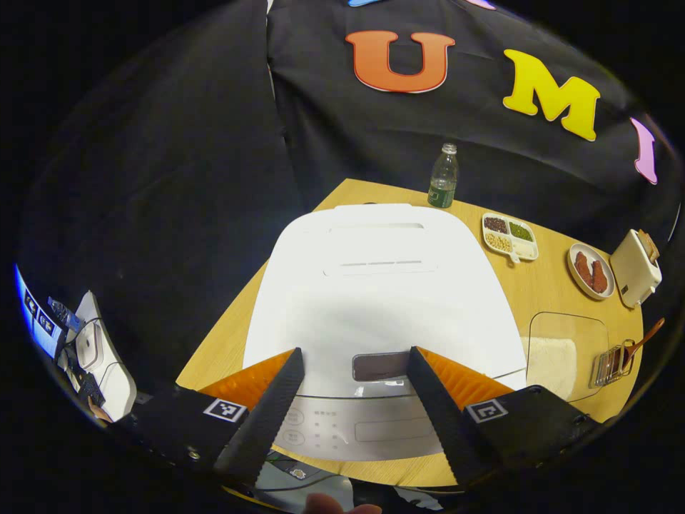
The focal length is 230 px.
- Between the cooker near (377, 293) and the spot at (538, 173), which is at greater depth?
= spot at (538, 173)
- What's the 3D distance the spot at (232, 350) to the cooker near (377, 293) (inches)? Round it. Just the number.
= 11
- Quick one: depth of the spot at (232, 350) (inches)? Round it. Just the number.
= 12
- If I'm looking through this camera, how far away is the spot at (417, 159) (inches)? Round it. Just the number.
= 23
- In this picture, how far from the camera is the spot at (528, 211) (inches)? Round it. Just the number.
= 21
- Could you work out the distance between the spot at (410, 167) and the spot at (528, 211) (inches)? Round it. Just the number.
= 17
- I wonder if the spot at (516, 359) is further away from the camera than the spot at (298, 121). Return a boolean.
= false
